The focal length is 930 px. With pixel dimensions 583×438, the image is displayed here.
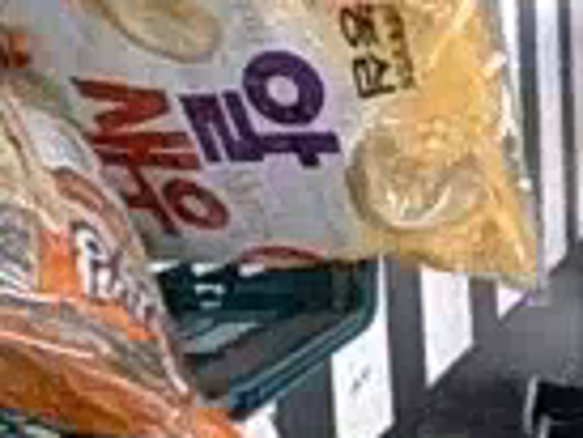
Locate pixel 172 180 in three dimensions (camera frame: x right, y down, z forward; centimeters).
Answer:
(-4.4, -1.4, 33.6)

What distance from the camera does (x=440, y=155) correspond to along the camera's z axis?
0.32 metres

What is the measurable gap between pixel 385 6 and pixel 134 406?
144mm

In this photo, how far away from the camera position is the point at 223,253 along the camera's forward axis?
356mm

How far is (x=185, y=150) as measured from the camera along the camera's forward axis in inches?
12.84

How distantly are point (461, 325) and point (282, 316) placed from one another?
3253 millimetres

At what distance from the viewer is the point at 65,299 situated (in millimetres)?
241

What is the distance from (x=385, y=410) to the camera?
112.82 inches

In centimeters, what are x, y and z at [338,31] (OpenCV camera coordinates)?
(1.5, -5.9, 29.3)

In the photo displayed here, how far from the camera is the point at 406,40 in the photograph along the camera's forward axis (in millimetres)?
293

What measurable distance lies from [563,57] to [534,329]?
1.66 metres

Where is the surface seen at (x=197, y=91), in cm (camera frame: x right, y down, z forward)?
(-3.2, -4.3, 31.1)

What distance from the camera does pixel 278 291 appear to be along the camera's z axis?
0.44 meters

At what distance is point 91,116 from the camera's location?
32.5 cm

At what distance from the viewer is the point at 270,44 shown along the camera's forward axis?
0.30 metres
